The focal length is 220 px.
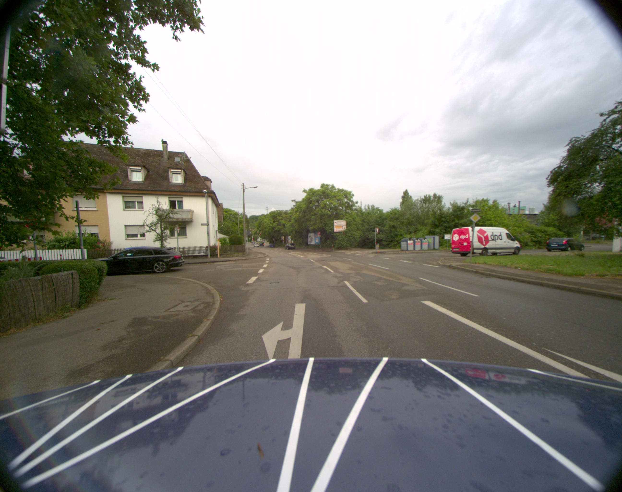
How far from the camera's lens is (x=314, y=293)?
7.32 meters

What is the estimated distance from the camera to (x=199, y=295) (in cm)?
705

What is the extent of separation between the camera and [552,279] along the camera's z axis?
8199mm

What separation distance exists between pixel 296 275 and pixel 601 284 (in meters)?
11.0

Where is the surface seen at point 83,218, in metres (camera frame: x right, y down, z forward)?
(-21.19, -2.75, 20.22)

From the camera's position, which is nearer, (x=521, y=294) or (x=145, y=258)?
(x=521, y=294)

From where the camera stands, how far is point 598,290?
6539mm

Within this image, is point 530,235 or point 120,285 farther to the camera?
point 530,235

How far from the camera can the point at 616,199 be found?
29.5ft

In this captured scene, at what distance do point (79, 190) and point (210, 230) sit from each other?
18.0m

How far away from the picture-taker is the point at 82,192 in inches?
252

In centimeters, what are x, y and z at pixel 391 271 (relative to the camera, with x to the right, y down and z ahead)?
(447, 127, 1229)

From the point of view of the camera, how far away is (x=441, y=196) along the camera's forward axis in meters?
38.1

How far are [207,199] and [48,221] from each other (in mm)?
19322

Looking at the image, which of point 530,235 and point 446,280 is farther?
point 530,235

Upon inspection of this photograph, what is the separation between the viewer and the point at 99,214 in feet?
67.6

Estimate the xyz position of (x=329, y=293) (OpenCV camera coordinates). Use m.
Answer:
(0.60, 1.51, 7.38)

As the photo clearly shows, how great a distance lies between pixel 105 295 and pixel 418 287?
416 inches

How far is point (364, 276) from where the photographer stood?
34.6 feet

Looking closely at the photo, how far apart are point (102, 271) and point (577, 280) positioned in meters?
15.5

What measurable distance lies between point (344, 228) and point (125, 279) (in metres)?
28.5

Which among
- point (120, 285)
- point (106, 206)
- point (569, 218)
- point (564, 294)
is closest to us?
point (564, 294)

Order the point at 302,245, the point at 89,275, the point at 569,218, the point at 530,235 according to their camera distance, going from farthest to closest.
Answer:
the point at 302,245 > the point at 530,235 > the point at 569,218 > the point at 89,275
